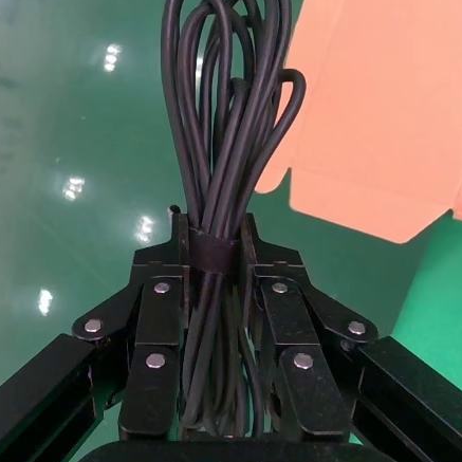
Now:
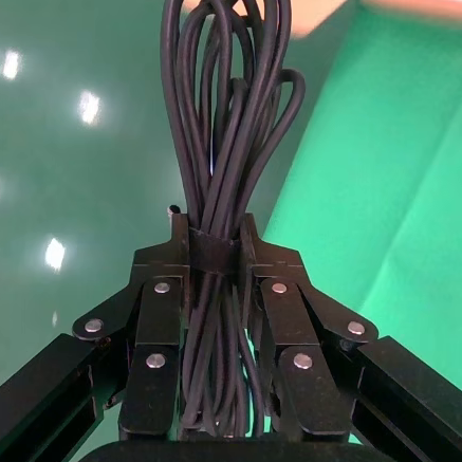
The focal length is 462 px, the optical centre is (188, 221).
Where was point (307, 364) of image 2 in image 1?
on the gripper
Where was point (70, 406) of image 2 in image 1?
on the gripper
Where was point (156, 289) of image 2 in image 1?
on the gripper
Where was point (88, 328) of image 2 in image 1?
on the gripper
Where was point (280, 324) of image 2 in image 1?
on the gripper
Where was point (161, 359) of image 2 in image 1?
on the gripper
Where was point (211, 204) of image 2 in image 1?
on the gripper
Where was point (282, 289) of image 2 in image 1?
on the gripper
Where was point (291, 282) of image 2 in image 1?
on the gripper
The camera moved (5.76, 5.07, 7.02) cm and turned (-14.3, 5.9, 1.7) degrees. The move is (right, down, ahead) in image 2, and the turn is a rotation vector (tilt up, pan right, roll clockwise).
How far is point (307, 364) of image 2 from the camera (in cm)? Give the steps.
Same point in image 1: it moves with the camera, so can't triangulate
Depth by eye ≈ 9.3 cm
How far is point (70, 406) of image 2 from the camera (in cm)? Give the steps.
Same point in image 1: it moves with the camera, so can't triangulate
Depth by eye ≈ 9.5 cm
